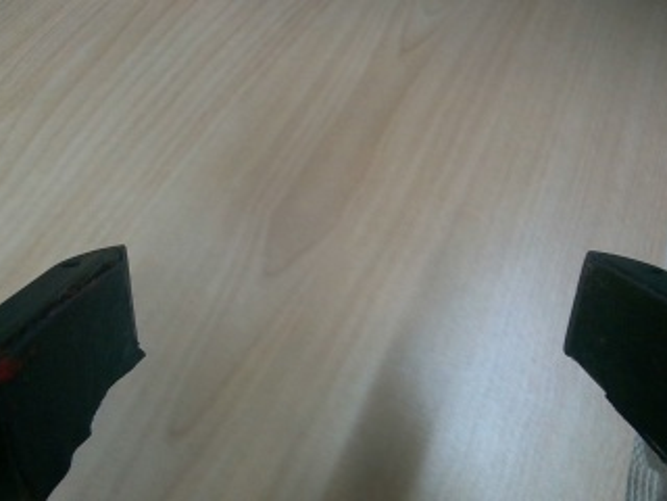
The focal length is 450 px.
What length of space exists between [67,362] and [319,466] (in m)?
0.088

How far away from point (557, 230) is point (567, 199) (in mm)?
16

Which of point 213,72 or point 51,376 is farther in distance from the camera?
point 213,72

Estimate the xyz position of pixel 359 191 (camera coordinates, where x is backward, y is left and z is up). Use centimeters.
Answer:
(-17.8, -1.0, 2.3)

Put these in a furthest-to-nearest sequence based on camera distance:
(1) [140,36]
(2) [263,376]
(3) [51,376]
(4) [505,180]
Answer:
(1) [140,36] > (4) [505,180] > (2) [263,376] > (3) [51,376]

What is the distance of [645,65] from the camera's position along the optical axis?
224mm

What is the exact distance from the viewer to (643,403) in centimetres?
7.8

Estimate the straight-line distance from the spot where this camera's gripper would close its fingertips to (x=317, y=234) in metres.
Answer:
0.056

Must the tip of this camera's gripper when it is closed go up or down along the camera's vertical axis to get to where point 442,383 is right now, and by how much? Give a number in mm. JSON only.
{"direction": "down", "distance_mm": 35}

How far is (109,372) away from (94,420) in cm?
6.8

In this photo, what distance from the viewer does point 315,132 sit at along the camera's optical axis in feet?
0.620

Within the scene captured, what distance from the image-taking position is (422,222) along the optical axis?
0.174m

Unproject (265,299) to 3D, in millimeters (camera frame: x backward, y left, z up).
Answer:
(-154, 23, -17)

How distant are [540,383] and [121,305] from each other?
0.131 m

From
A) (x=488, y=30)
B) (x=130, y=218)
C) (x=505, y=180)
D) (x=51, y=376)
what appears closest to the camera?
(x=51, y=376)

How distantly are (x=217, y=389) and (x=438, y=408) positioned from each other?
0.070 m

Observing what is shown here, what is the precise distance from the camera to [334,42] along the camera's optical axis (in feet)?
0.703

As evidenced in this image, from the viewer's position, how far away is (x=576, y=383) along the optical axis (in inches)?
5.96

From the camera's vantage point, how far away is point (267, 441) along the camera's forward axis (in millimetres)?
134

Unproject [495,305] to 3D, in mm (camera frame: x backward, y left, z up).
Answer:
(-161, -56, -19)

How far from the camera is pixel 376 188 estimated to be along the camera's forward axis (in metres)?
0.179

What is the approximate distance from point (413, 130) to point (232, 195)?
8.2 centimetres

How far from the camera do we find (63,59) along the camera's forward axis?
0.197m

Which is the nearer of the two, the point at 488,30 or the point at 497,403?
the point at 497,403

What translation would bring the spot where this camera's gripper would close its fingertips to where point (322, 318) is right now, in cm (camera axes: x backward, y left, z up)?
(-3.9, 0.7, -1.5)

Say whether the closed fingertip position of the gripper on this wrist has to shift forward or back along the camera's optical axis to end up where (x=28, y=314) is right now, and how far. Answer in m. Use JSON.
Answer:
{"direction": "back", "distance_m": 0.052}

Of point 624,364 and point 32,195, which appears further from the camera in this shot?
point 32,195
